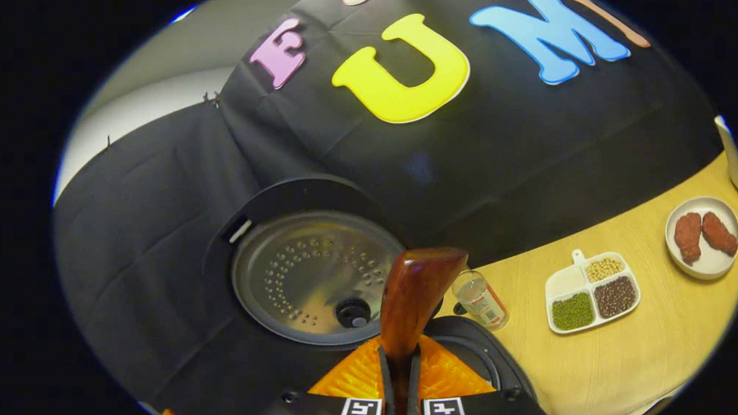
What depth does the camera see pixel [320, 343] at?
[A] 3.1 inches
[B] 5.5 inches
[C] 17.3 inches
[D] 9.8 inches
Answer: D
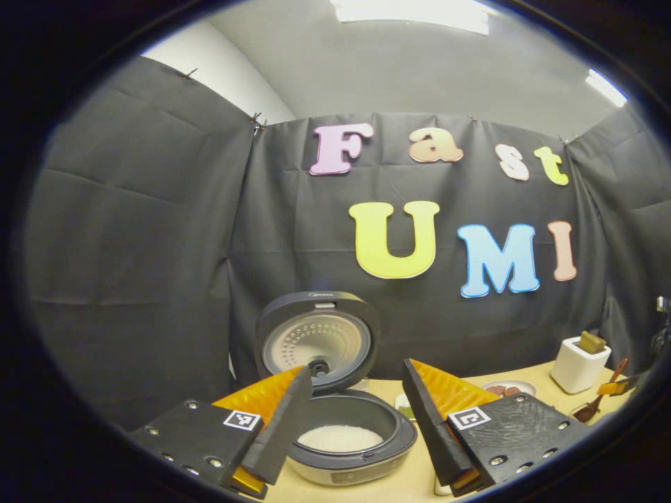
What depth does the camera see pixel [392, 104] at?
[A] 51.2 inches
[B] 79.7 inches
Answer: B
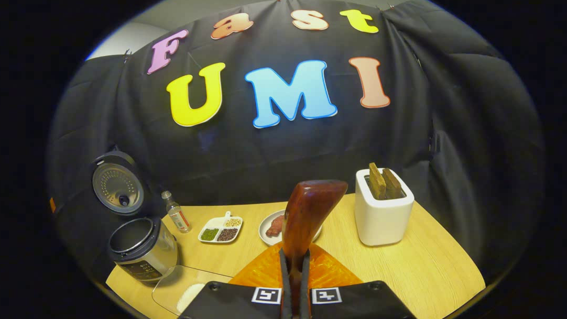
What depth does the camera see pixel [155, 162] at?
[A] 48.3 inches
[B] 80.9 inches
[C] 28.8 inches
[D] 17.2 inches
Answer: C
